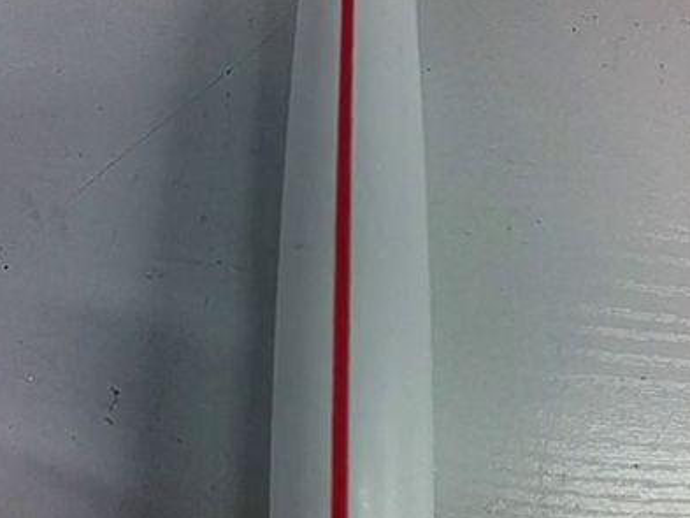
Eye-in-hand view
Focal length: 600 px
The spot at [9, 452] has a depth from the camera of 4 inches.
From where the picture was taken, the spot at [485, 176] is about 5 inches away.
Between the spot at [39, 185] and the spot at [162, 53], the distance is 2 inches.
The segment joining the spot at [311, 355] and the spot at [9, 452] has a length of 3 inches.
